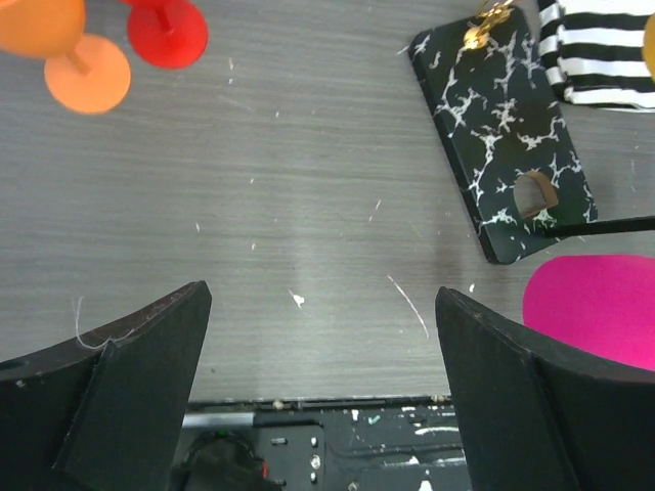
<question>How far apart sideways are the gripper tips and the stem at 165,25, and in what direction?</question>
<answer>left 15.2 cm</answer>
<question>Along the gripper's pointing direction, how far is the fingertip plane from the stem at 165,25?</question>
<answer>approx. 31.7 cm</answer>
